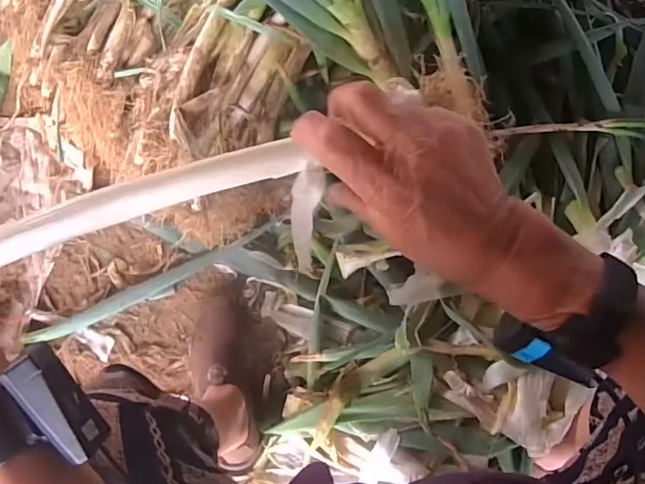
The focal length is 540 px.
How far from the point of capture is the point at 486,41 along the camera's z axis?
0.772 meters

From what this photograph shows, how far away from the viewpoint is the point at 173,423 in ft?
1.318

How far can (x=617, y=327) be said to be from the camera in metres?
0.253

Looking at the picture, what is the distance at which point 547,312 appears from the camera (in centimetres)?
26.6

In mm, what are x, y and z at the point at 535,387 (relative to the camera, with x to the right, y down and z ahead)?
(239, 162, 552)

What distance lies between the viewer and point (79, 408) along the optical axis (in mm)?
261

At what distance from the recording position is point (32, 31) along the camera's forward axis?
27.46 inches

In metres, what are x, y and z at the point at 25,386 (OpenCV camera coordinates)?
(-0.157, 0.077, 0.247)

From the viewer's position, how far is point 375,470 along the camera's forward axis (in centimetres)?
63.1

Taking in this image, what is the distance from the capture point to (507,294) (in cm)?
27.0

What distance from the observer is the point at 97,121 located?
0.732 metres

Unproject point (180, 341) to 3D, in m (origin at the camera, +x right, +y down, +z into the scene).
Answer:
(-0.208, 0.146, 0.759)
